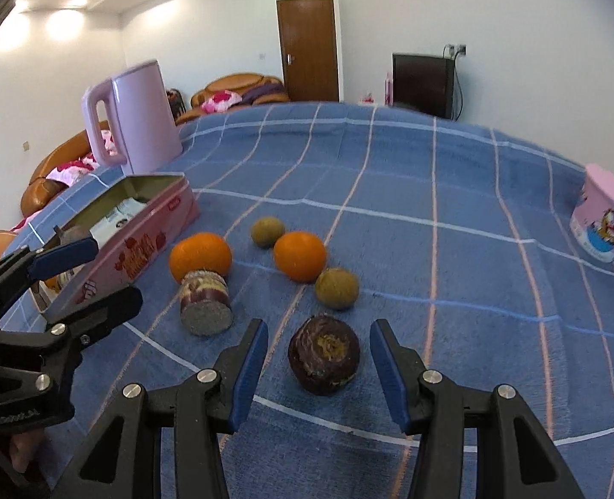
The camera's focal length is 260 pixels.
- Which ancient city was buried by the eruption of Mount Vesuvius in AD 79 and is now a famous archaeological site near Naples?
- The city was Pompeii.
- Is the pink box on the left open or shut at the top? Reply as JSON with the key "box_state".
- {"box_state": "open"}
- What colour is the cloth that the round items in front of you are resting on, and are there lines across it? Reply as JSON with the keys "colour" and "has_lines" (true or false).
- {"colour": "blue", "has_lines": true}
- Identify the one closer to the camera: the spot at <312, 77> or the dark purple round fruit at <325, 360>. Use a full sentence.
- Looking at the spot at <312, 77> and the dark purple round fruit at <325, 360>, what sits nearer the lens is the dark purple round fruit at <325, 360>.
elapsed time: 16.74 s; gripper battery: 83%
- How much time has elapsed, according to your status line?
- 16.74 seconds
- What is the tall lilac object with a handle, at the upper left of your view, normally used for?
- It is normally used for holding and pouring drinks such as water.
